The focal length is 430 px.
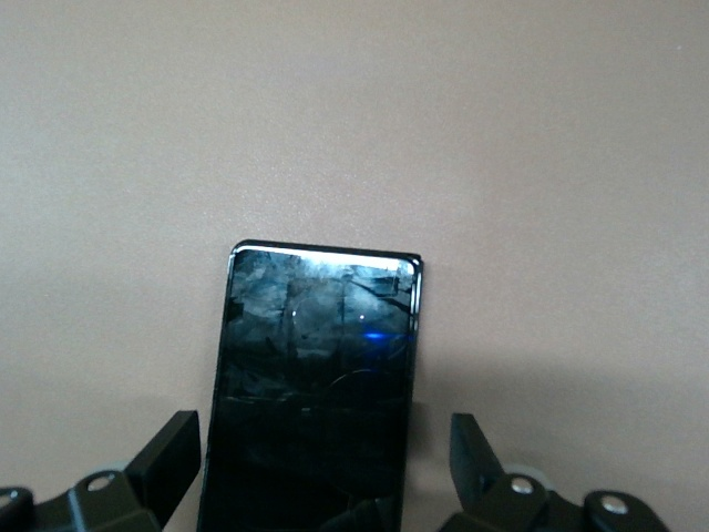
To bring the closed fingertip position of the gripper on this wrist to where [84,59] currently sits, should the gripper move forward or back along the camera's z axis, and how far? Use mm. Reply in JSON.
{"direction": "forward", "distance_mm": 19}

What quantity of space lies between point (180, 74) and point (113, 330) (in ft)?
0.359

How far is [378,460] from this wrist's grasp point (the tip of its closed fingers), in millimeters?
24

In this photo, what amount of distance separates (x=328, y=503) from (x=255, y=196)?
118 mm

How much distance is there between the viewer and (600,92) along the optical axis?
0.550 ft

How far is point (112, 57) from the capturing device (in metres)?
0.182

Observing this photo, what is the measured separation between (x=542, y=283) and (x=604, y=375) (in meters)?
0.041

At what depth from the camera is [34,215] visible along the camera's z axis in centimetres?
17.7

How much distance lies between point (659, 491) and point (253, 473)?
14.7cm

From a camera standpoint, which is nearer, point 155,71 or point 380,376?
point 380,376

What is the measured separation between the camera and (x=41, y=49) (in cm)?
18.4

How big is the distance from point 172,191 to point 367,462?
130 millimetres

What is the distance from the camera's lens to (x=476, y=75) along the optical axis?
0.171 metres

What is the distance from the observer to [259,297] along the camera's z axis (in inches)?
6.27

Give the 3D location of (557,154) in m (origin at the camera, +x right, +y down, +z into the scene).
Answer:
(0.078, -0.044, 0.167)

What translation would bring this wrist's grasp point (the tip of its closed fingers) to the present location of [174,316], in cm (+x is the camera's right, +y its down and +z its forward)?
(-6.2, -4.0, 0.6)

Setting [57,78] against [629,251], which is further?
[57,78]

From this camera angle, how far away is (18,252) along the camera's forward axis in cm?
17.6

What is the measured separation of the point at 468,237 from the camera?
0.166m

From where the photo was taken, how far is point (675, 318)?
0.159 m

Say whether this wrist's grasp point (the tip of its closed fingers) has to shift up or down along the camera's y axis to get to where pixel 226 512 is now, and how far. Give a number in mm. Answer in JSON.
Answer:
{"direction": "down", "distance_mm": 28}

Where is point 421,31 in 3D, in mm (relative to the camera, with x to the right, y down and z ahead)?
(26, -97, 174)

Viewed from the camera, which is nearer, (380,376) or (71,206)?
(380,376)

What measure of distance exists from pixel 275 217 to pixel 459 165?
76 millimetres

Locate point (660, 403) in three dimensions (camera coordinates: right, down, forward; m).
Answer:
(0.112, 0.050, 0.157)
